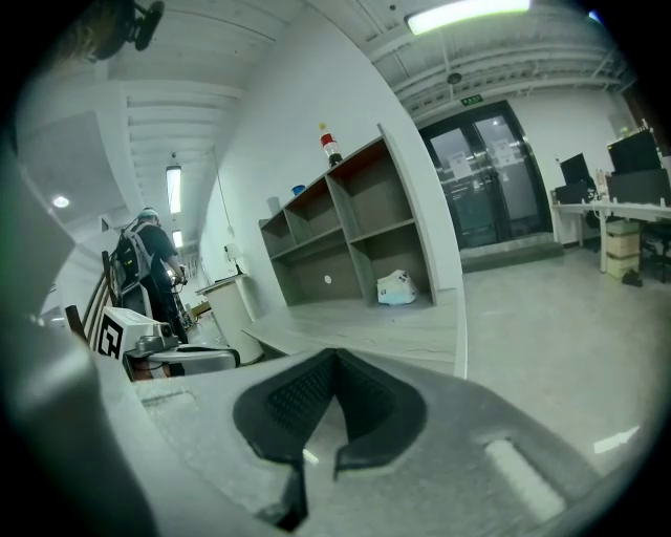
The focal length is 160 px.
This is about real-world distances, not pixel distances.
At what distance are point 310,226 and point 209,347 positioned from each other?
768 millimetres

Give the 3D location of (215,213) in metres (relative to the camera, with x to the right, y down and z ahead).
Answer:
(-1.810, -0.825, 1.933)

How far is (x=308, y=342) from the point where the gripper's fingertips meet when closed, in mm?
442

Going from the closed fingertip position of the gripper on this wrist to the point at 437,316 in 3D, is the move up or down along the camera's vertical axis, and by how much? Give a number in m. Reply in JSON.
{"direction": "down", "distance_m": 0.081}

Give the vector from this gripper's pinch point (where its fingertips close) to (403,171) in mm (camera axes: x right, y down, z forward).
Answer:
(204, -346, 305)

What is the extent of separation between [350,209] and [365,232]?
11.6 centimetres

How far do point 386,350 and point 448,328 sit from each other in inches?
6.44

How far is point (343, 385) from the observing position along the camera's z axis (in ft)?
0.30

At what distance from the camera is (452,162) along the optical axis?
2080mm

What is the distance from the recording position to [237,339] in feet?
3.84

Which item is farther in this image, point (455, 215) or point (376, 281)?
point (455, 215)

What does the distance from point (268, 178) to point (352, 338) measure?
3.575 feet

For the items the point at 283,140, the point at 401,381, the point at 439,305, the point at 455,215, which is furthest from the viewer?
the point at 455,215

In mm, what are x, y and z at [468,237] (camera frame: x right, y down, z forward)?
(2300, -556, 2298)

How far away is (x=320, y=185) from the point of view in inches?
24.54

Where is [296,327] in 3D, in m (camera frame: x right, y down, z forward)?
(-0.177, 0.252, 0.642)

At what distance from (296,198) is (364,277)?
47.2cm

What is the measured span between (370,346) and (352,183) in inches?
24.50

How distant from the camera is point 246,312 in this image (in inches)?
52.20

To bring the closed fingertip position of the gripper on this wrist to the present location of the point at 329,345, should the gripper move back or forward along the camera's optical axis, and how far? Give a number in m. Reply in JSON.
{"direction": "forward", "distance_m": 0.338}

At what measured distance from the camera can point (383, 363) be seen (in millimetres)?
84

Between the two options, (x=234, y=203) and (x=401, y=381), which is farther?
(x=234, y=203)

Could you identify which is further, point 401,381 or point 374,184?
point 374,184

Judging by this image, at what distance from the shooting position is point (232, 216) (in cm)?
151.8

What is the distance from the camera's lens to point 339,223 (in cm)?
72.9

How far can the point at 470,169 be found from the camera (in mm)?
1933

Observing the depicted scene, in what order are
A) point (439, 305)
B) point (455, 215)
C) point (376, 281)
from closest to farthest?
point (439, 305)
point (376, 281)
point (455, 215)
